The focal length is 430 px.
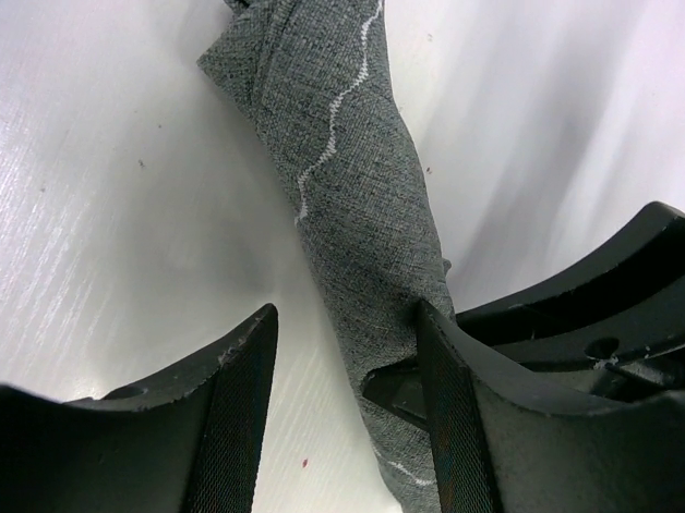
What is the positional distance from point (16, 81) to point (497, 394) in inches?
5.31

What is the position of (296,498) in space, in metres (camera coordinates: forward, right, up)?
(0.182, -0.020, -0.104)

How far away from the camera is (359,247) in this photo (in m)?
0.13

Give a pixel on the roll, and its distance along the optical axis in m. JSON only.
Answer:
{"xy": [352, 181], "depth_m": 0.127}

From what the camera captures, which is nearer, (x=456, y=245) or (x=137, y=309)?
(x=137, y=309)

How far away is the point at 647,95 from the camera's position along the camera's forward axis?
0.925 ft

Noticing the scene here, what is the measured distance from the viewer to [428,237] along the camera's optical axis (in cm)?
14.1

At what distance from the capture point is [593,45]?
24.0cm

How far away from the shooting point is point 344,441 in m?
0.19

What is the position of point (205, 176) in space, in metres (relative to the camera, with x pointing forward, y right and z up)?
(0.138, -0.044, 0.026)

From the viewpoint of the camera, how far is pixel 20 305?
118mm

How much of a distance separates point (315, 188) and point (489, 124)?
118 mm

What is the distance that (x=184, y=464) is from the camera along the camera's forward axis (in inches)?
2.63

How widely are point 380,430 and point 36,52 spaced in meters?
0.16

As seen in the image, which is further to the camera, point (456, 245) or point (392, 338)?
point (456, 245)

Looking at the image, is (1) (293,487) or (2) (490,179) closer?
(1) (293,487)

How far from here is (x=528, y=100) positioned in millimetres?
218

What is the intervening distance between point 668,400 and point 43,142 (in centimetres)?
14.0
